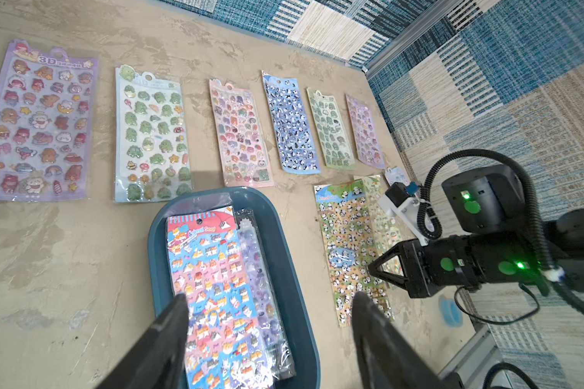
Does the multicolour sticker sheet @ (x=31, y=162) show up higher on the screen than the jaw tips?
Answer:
Yes.
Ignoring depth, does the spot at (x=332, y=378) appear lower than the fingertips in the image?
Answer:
Yes.
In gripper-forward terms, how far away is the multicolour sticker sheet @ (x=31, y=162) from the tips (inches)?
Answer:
Something like 7.4 inches.
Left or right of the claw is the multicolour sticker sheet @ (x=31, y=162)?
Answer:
Looks like left.
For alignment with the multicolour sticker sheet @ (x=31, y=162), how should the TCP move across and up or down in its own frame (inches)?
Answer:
It's 10.3 inches left and 1.8 inches down.
